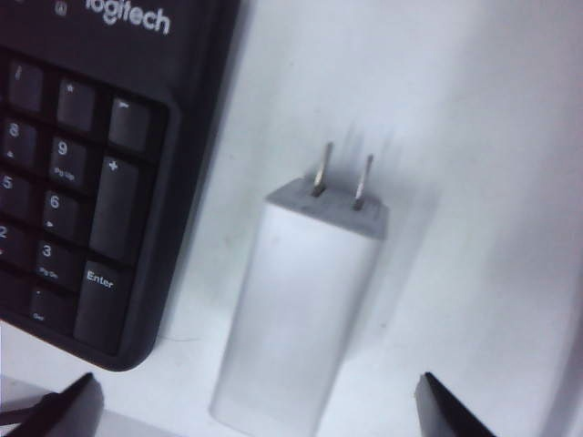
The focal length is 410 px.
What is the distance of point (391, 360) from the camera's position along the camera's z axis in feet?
0.493

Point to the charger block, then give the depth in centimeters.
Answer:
(301, 309), 10.5 centimeters

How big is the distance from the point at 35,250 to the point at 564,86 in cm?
17.9

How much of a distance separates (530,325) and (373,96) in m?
0.091

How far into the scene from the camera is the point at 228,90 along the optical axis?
13.9 centimetres

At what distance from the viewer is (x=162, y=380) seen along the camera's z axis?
17.3 cm

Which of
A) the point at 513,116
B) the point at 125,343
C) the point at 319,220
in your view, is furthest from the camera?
the point at 125,343

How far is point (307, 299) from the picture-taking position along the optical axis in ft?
0.340

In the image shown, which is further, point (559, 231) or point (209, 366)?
point (209, 366)

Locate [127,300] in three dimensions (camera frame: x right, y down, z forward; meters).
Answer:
(-0.059, 0.029, 0.147)

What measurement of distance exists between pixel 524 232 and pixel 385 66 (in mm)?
67

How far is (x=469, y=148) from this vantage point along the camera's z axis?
128 millimetres

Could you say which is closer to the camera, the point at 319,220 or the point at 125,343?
the point at 319,220

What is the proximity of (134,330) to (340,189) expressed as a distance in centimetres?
9.0

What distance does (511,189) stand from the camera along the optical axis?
0.128 metres

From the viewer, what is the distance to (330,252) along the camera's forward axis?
0.100 metres

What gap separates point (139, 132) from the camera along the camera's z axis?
0.129m

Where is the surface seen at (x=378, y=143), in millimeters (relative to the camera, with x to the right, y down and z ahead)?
(26, -24, 133)
